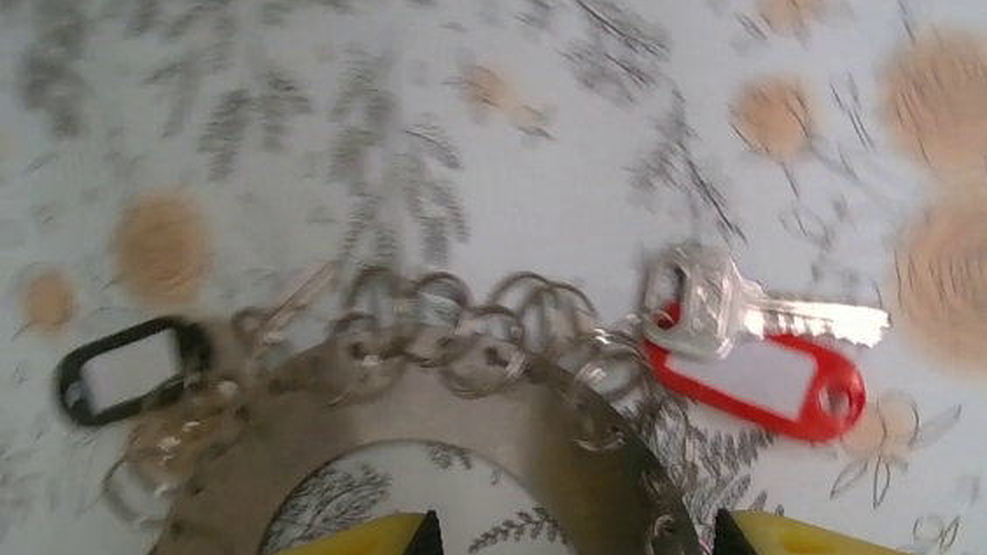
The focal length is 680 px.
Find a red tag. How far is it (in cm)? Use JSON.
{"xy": [807, 389], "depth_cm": 14.8}
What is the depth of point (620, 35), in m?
0.164
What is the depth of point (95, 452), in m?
0.181
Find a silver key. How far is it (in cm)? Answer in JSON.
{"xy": [725, 309], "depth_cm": 15.5}
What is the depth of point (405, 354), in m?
0.166
